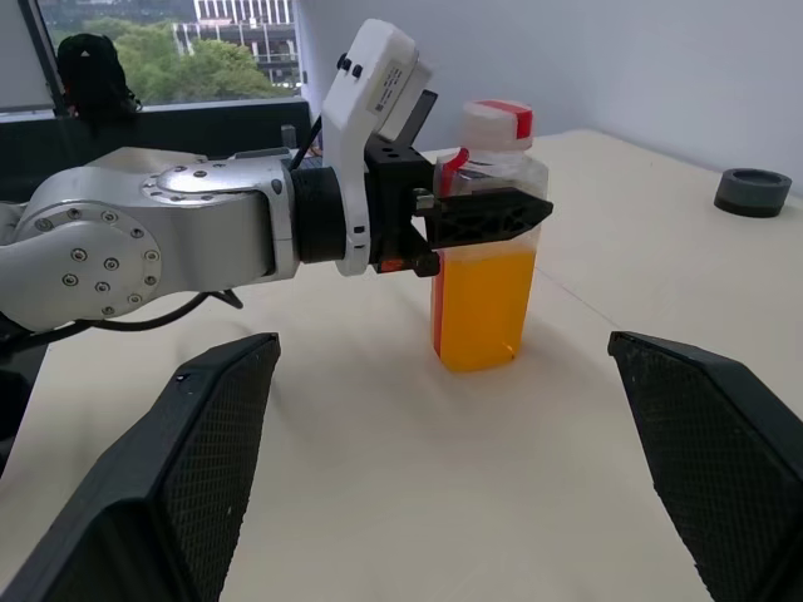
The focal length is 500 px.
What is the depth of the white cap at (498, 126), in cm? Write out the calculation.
Real size ~ 3.7 cm
Edge pixels: (462, 126), (532, 126)
Size in the image = 532 - 462 = 70 px
Depth = focal length * real size / size in the image = 500 * 3.7 / 70 = 26.4 cm
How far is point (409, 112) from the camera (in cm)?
24.1
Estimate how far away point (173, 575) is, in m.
0.060
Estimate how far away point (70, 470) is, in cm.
25.3
